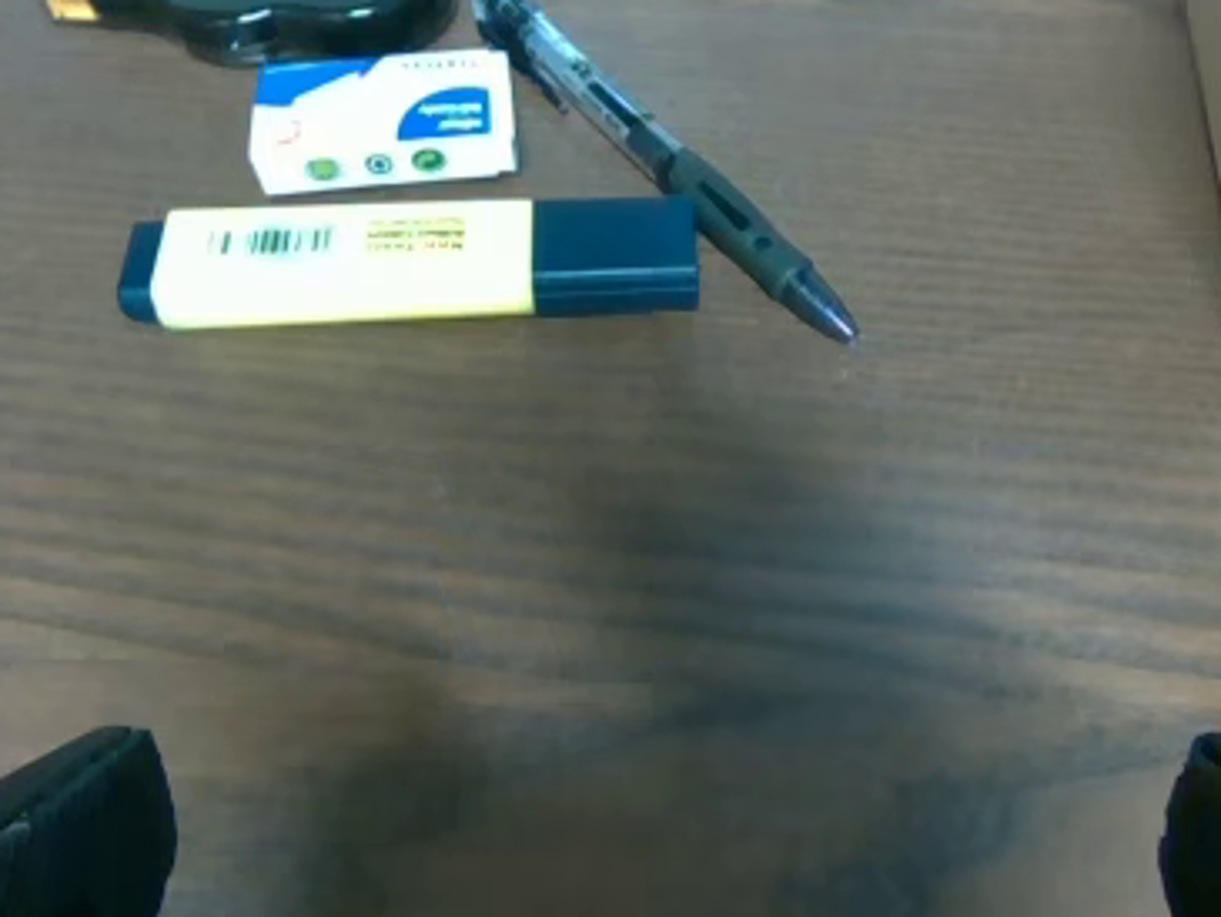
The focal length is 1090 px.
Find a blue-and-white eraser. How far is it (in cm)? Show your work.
Location: (366, 122)
Endpoints: (253, 130), (510, 113)
Apparent span = sqrt((510 - 253)^2 + (130 - 113)^2) = 258 px
Real span: about 5.5 cm
Depth = focal length * real span / apparent span = 1090 * 5.5 / 258 = 23.2 cm
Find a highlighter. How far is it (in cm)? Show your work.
Location: (312, 266)
Endpoints: (121, 271), (696, 251)
Apparent span = sqrt((696 - 121)^2 + (271 - 251)^2) = 575 px
Real span: about 11.5 cm
Depth = focal length * real span / apparent span = 1090 * 11.5 / 575 = 21.8 cm
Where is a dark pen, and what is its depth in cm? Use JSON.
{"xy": [523, 31], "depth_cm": 25.9}
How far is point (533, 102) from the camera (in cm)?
25.8
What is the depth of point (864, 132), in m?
0.26
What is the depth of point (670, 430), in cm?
21.5
